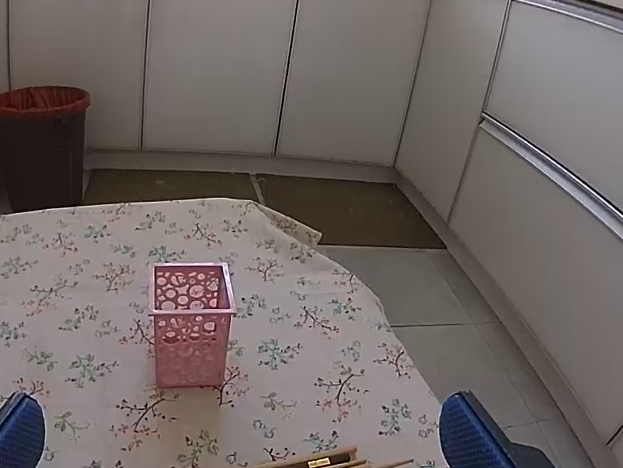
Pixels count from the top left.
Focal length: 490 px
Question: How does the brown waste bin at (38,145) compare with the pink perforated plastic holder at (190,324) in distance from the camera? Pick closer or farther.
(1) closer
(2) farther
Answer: (2)

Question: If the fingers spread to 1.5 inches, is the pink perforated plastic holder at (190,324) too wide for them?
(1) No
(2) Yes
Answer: (2)

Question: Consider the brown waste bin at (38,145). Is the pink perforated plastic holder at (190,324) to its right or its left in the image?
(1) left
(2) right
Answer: (2)

